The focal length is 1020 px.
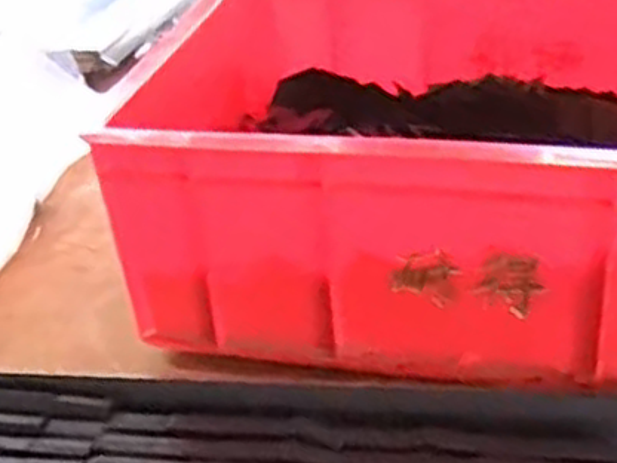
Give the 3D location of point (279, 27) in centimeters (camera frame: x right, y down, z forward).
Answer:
(-2.2, -15.1, 75.9)

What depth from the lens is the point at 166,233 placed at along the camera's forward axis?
1.800ft

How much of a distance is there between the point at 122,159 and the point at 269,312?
11.8 cm

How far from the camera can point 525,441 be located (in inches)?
20.21

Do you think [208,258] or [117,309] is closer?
[208,258]

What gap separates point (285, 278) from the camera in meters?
0.55

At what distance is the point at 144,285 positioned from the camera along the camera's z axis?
57.8 cm

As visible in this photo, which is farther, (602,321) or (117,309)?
(117,309)

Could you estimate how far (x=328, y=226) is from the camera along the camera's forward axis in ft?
1.72

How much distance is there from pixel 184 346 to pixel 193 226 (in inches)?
3.53

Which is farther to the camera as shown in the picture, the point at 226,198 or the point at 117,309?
the point at 117,309

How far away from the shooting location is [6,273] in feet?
2.25

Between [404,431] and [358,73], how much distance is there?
1.041 feet

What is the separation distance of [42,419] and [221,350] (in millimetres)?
107

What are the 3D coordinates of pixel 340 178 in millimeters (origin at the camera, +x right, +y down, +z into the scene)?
(16, -26, 503)

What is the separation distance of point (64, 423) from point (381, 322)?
0.18 metres

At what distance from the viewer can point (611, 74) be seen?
70.9 cm

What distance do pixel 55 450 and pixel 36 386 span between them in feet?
0.19

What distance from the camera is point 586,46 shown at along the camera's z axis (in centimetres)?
70.8

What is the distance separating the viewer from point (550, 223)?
485mm

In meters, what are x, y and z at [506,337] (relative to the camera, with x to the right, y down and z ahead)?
(0.104, 0.056, 0.534)
